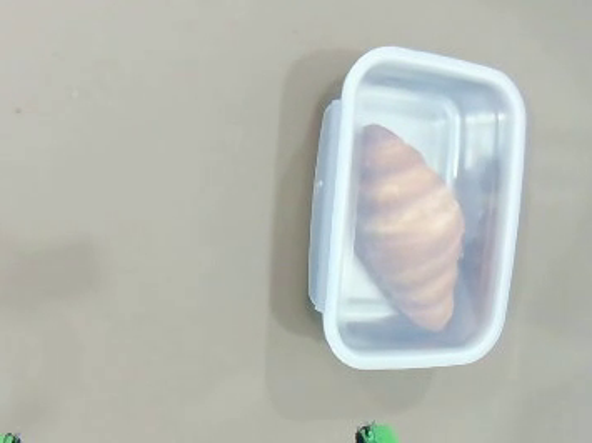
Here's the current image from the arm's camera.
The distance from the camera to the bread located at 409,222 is 0.414 metres.
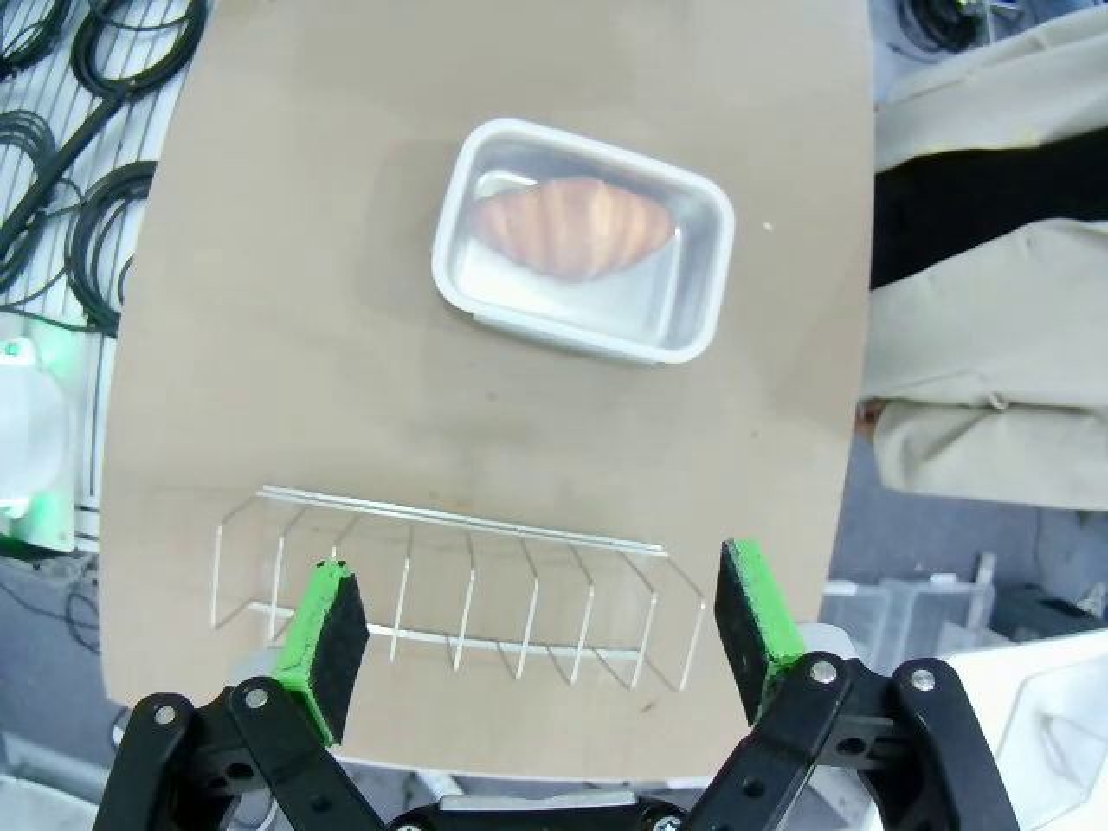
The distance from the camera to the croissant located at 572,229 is 0.408 metres.
